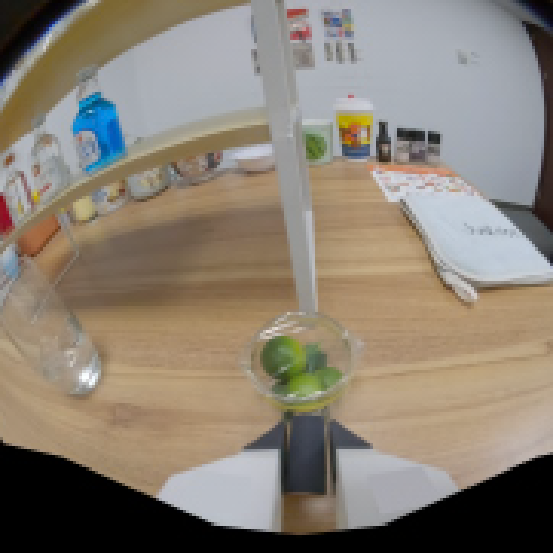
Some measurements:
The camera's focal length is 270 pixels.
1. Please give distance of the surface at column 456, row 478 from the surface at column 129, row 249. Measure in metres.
0.494 m.
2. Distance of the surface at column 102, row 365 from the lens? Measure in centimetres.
22.0 cm.
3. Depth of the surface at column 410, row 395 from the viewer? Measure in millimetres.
155 mm.
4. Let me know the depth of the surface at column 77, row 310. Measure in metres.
0.300 m.
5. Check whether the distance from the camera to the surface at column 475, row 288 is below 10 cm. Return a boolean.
False
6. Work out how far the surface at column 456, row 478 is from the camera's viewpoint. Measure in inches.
3.9 in.
